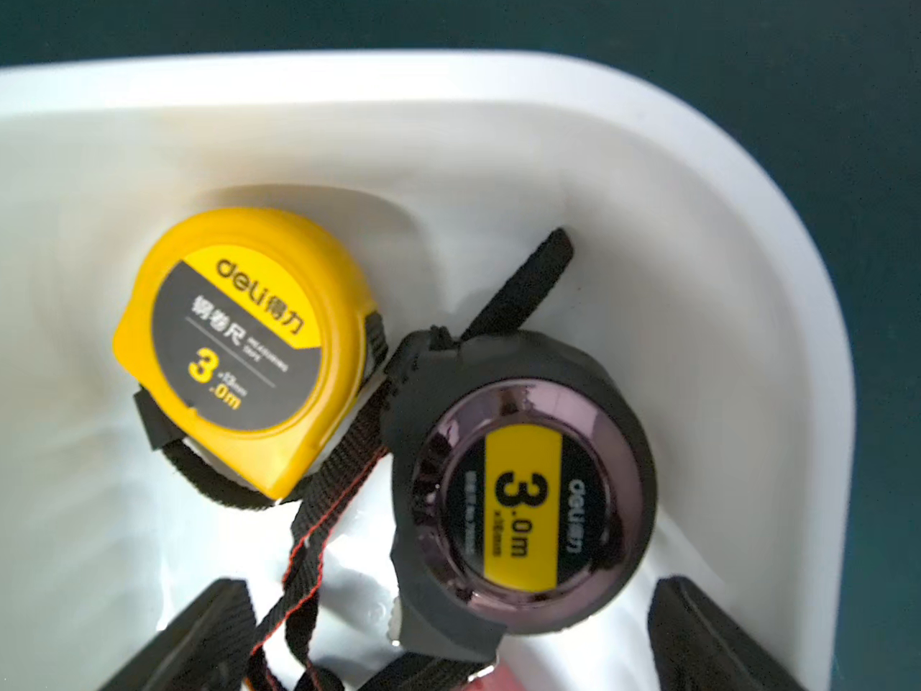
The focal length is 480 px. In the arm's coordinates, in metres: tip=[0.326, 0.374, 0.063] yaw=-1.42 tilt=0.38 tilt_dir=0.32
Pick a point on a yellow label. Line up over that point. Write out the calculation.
Yellow label: pixel (519, 447)
Where the gripper would land: (441, 596)
Gap right in the image ≈ 0.015 m
Gap up in the image ≈ 0.030 m
Image right, in the arm's axes = (cos(yaw), sin(yaw)) = (cos(-1.42), sin(-1.42)) = (0.150, -0.989)
Image up, in the arm's axes = (-sin(yaw), cos(yaw)) = (0.989, 0.150)
Move = gap right × image right + gap up × image up = 0.015 × (0.150, -0.989) + 0.030 × (0.989, 0.150) = (0.032, -0.010) m
Target = tip + move = (0.326, 0.374) + (0.032, -0.010) = (0.358, 0.364) m
Length of the move = √(0.032² + (-0.010)²) = 0.034 m
Lined up to begin with (within 0.02 m)? 0.034 ≥ 0.02, so no
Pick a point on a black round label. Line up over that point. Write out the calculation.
Black round label: pixel (523, 498)
Where the gripper would land: (441, 596)
Gap right in the image ≈ 0.016 m
Gap up in the image ≈ 0.020 m
Image right, in the arm's axes = (cos(yaw), sin(yaw)) = (cos(-1.42), sin(-1.42)) = (0.150, -0.989)
Image up, in the arm's axes = (-sin(yaw), cos(yaw)) = (0.989, 0.150)
Move = gap right × image right + gap up × image up = 0.016 × (0.150, -0.989) + 0.020 × (0.989, 0.150) = (0.022, -0.013) m
Target = tip + move = (0.326, 0.374) + (0.022, -0.013) = (0.348, 0.361) m
Length of the move = √(0.022² + (-0.013)²) = 0.026 m
Lined up to begin with (within 0.02 m)? 0.026 ≥ 0.02, so no
